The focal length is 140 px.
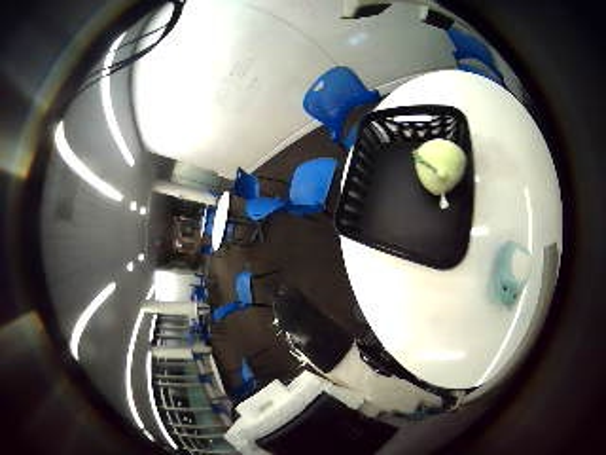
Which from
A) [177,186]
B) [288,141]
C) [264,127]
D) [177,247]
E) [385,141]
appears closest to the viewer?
[385,141]

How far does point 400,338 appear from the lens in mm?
255

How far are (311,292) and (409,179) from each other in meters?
1.490

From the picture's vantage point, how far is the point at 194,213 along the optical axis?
6.039 meters

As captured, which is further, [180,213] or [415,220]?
[180,213]

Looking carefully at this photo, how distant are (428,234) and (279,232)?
1991mm

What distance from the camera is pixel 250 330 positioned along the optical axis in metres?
2.207

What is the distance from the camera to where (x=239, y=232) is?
3275mm

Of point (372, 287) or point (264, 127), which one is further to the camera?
point (264, 127)

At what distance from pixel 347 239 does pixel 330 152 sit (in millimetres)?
1525

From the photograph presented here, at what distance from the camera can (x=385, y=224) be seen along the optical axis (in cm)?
36.7

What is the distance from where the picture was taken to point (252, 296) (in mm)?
1460

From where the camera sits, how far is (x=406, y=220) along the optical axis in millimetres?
326

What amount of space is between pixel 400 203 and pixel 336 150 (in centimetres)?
148.3

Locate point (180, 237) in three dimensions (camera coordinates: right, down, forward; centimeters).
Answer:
(-571.4, 66.3, 542.8)

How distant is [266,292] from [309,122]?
2.720 metres

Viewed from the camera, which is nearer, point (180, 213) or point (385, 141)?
point (385, 141)

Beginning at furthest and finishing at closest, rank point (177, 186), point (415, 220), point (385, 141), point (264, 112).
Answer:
point (177, 186), point (264, 112), point (385, 141), point (415, 220)

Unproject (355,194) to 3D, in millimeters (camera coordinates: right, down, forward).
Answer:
(157, -87, 396)

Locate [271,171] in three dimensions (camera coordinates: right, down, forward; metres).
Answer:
(-0.592, -1.044, 2.702)

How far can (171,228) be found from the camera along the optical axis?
202.47 inches

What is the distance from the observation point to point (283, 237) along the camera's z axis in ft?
6.766

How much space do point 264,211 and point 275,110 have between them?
1742 mm
